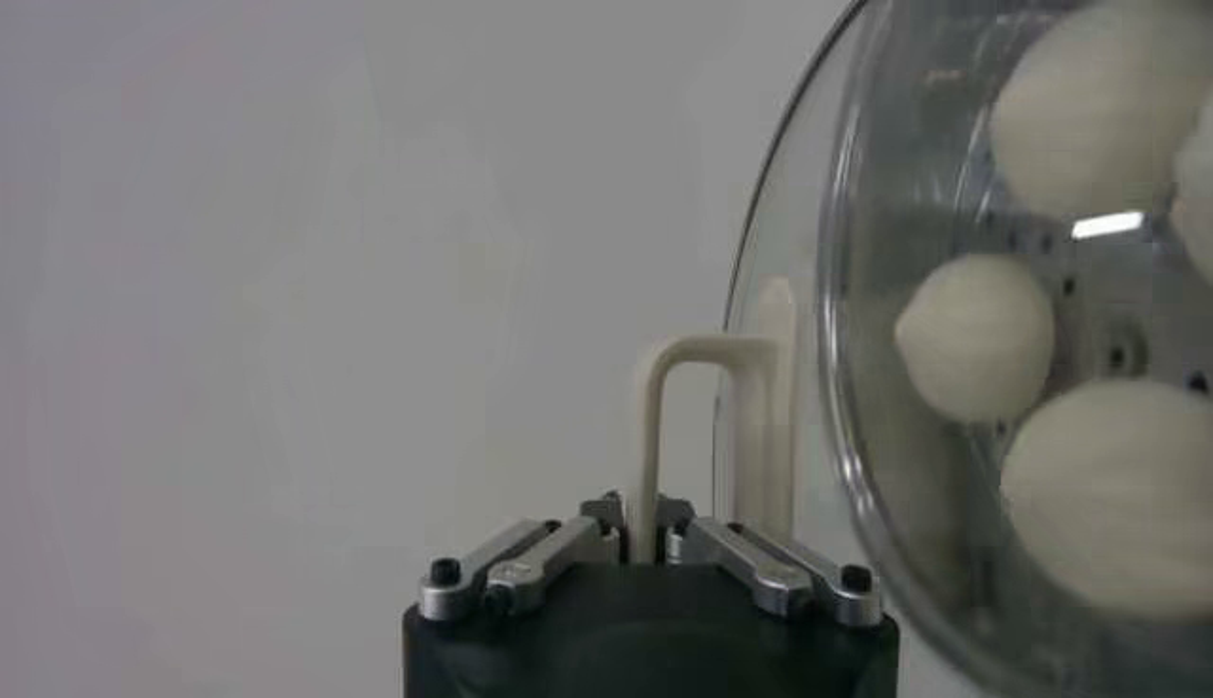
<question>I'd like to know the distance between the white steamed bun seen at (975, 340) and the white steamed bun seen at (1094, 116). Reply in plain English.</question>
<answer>Close to 3.7 in.</answer>
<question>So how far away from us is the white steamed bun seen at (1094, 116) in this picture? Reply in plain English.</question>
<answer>Approximately 8.0 in.</answer>
